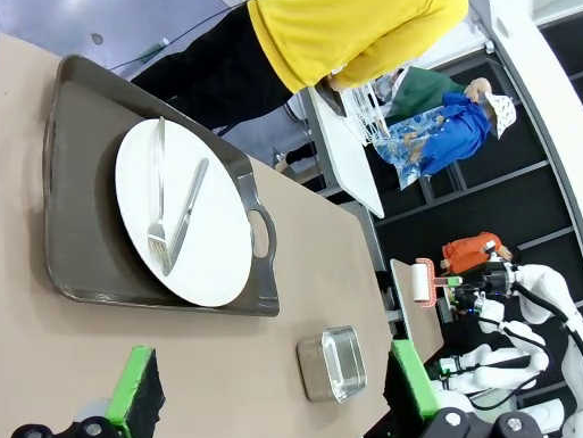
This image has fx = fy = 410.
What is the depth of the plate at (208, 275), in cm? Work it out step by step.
Physical size ≈ 25.0 cm
Edges: (139, 124), (227, 302)
Apparent size = √((227 − 139)² + (302 − 124)²) = 199 px
Depth = focal length × physical size ÷ apparent size = 410 × 25.0 ÷ 199 = 51.5 cm
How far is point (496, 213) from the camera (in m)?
3.87
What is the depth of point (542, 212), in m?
3.58
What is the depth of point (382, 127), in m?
2.05
